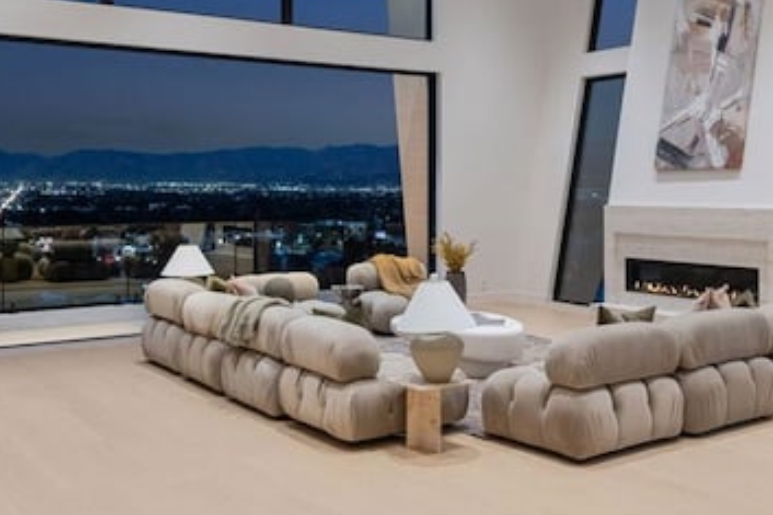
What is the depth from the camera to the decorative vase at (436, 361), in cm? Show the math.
Opposite edges: (408, 348), (463, 348)
Real size across the view ≈ 31.3 cm
Size in the image = 463 − 408 = 55 px
Focal length ≈ 950 px
Depth = focal length × real size ÷ size in the image = 950 × 31.3 ÷ 55 = 540.6 cm
